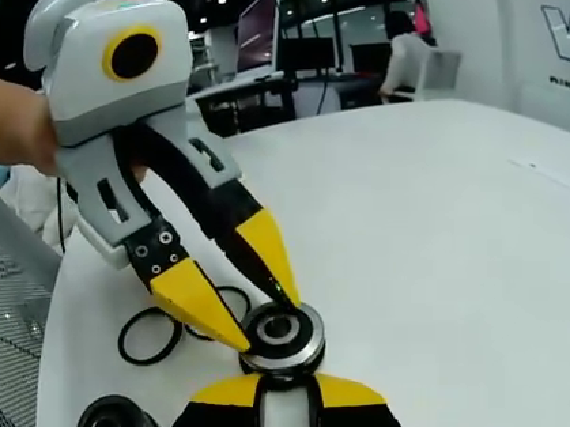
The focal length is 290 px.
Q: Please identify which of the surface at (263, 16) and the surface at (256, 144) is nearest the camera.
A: surface at (256, 144)
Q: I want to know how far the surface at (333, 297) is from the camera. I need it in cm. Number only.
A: 16.3
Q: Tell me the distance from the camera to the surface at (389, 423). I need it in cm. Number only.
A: 6.3
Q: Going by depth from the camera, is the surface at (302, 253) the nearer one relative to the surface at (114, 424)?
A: Nope.
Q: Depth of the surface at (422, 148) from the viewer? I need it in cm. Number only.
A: 38.4
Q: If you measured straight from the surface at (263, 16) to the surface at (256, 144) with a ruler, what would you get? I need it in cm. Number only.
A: 39.3
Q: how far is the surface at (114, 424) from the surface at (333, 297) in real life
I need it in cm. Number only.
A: 13.6
